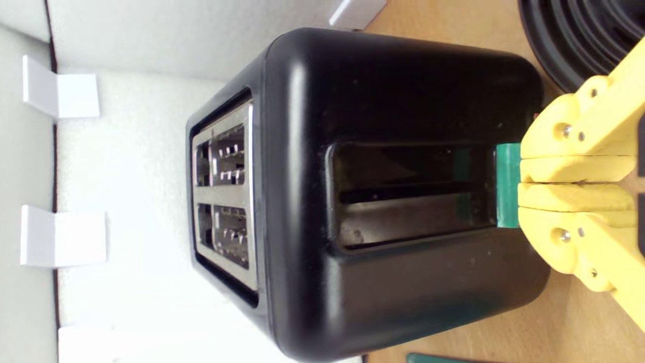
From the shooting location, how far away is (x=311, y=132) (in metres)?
0.221
